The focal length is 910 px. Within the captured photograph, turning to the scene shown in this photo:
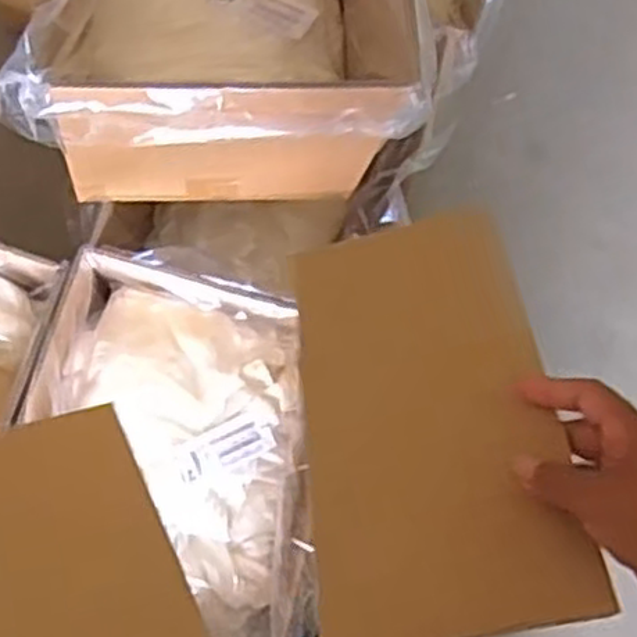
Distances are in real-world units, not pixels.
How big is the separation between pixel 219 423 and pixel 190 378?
0.200 ft

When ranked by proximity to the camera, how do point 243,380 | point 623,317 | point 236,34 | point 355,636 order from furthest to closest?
point 623,317
point 243,380
point 236,34
point 355,636

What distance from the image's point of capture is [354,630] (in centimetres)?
50.0

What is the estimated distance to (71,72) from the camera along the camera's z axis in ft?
2.648

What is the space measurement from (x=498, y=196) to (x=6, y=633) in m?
1.029

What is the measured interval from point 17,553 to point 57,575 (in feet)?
0.116

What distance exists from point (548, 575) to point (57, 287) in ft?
2.206

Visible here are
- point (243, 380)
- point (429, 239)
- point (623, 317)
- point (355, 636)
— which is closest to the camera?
point (355, 636)

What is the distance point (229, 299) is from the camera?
1019 millimetres

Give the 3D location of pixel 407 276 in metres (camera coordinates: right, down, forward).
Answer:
(0.059, -0.029, 0.628)

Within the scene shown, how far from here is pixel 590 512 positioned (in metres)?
0.478

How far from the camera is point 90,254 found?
100.3 centimetres

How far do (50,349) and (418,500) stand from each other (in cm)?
56.5

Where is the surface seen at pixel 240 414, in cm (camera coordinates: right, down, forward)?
(-8.9, 10.7, 104.0)

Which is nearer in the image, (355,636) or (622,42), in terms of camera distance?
(355,636)

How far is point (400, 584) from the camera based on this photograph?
0.509 meters

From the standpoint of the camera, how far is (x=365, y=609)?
50.5 centimetres

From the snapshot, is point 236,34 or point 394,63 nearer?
point 394,63

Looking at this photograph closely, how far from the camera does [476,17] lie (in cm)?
114.8

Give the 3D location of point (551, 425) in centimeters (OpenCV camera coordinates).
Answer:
(13.1, 6.0, 54.4)

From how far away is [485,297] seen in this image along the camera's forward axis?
607mm

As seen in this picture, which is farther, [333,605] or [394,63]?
[394,63]

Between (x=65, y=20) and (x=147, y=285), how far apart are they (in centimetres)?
34.2
